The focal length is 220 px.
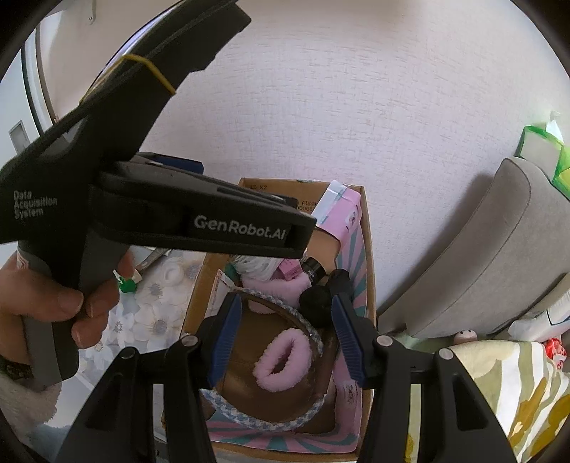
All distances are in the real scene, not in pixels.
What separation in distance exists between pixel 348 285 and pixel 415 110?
0.231 metres

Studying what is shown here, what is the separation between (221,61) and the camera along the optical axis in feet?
0.625

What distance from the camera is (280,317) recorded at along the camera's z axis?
0.865 ft

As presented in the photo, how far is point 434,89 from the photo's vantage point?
0.165 meters

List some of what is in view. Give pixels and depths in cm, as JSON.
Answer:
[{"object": "pink fluffy scrunchie", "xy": [282, 362], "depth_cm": 19.0}]

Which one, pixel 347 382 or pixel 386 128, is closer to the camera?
pixel 347 382

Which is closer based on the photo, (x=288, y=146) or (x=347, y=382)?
(x=347, y=382)

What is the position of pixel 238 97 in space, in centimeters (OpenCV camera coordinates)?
(-6.0, -18.5, 23.1)

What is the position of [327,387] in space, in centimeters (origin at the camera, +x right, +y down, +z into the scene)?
(4.2, 14.4, 17.8)

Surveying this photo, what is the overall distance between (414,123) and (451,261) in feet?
0.756

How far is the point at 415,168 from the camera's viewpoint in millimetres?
260

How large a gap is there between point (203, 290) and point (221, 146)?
0.216 metres

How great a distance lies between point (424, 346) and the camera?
0.393 meters

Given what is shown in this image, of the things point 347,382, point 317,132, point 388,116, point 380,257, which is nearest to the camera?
point 347,382

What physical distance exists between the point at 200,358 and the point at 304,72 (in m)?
0.276

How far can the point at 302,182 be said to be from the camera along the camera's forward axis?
280 mm

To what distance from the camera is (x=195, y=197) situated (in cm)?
5.4

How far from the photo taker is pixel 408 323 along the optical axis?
1.334 ft
